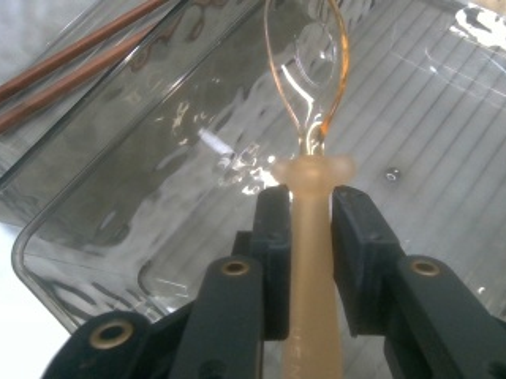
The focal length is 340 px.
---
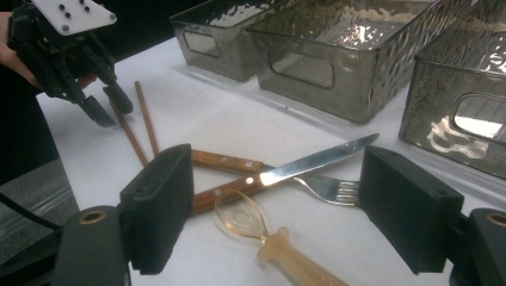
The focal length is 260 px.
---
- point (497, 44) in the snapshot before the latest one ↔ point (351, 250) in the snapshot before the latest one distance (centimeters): 19.9
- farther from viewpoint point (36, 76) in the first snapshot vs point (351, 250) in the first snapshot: point (36, 76) in the first snapshot
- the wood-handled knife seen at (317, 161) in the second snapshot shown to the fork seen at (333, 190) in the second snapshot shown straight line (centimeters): 2.7
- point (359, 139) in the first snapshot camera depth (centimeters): 18.9
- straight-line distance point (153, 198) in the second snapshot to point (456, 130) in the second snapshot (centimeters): 21.1
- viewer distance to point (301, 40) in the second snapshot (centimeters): 24.3
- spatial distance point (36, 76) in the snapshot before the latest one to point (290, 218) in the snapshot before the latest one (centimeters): 23.9
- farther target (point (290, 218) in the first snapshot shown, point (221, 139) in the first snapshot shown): point (221, 139) in the first snapshot shown
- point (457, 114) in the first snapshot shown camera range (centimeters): 18.4
